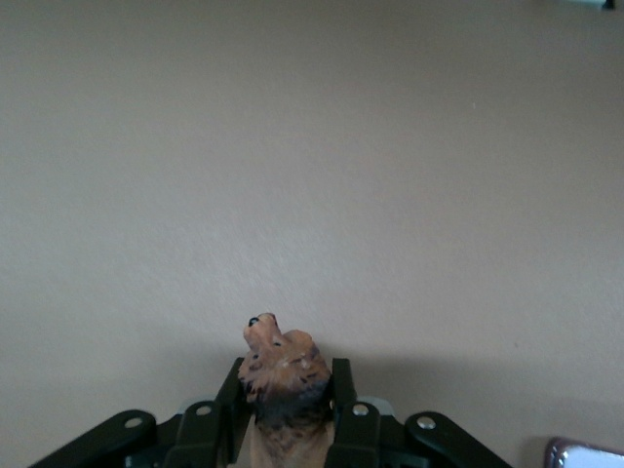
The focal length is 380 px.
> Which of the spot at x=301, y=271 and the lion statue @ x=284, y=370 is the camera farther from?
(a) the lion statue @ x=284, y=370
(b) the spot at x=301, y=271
b
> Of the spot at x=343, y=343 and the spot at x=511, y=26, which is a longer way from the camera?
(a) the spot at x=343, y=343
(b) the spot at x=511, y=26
b
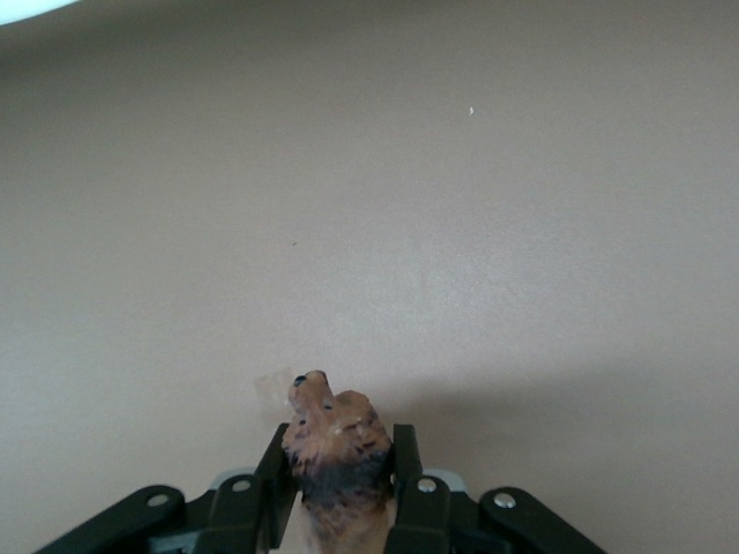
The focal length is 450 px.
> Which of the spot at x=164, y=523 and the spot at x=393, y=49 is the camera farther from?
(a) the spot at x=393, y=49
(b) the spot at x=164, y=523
a
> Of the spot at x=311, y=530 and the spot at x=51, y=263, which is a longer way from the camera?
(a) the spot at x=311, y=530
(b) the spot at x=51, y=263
b
